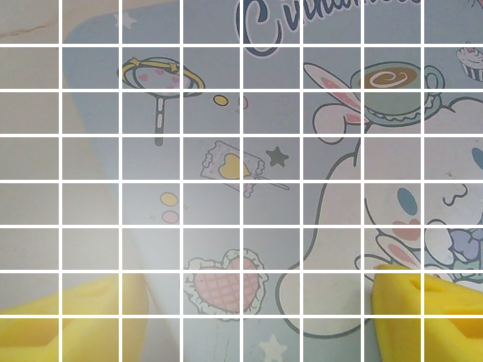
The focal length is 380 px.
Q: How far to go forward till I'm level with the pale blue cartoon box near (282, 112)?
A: Roughly 2.9 centimetres
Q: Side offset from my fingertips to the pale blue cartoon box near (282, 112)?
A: 0.6 centimetres to the right
